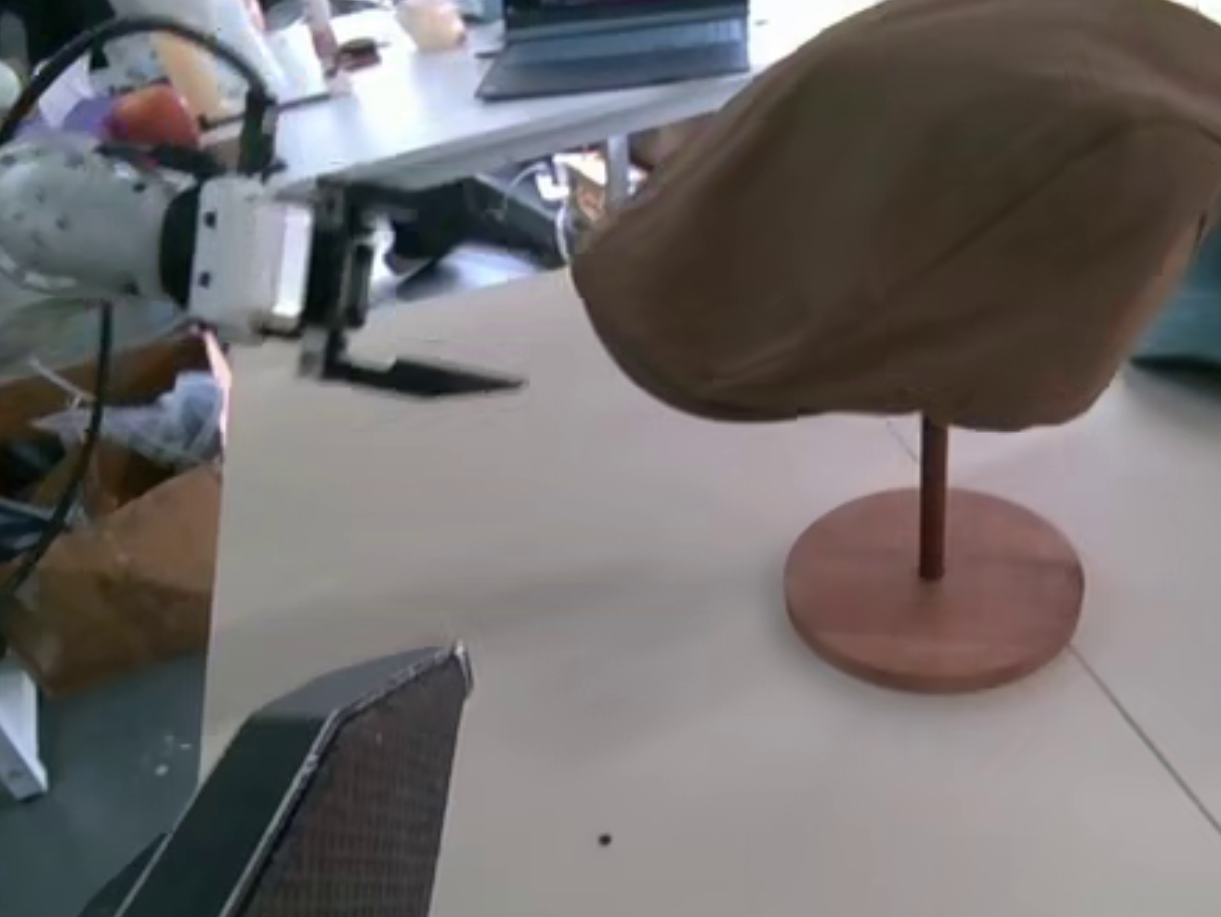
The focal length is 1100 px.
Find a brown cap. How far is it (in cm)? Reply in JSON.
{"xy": [940, 218], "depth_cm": 35.2}
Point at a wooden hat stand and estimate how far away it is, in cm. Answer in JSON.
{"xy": [965, 622], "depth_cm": 49.4}
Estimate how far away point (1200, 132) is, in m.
0.344
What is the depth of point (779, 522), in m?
0.576
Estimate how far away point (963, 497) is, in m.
0.563
